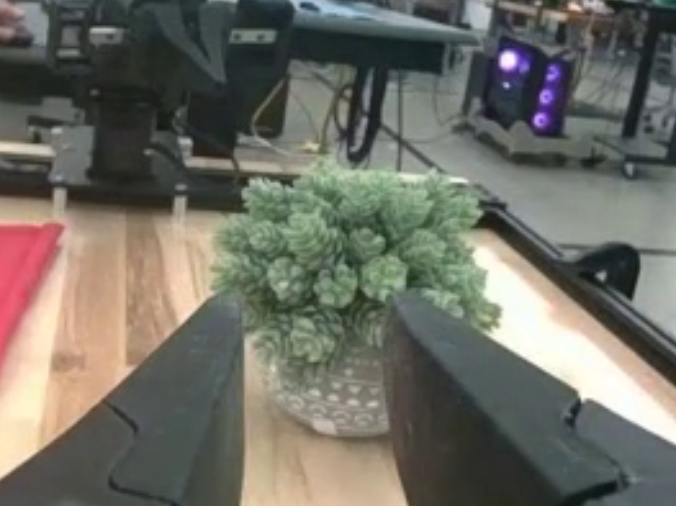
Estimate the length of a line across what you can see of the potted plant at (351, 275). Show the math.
Actual span ≈ 13.9 cm
Edge pixels: (329, 165), (383, 432)
Span in the image = √((383 - 329)² + (432 - 165)²) = 272 px
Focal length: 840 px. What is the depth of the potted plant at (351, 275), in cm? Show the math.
Distance from the camera = focal length · actual span / span in the image = 840 · 13.9 / 272 = 42.9 cm
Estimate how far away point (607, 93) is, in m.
4.987
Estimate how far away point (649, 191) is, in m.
4.248
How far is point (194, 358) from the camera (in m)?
0.084
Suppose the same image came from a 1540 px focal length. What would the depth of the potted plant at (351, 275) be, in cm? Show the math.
Distance from the camera = focal length · actual span / span in the image = 1540 · 13.9 / 272 = 78.7 cm
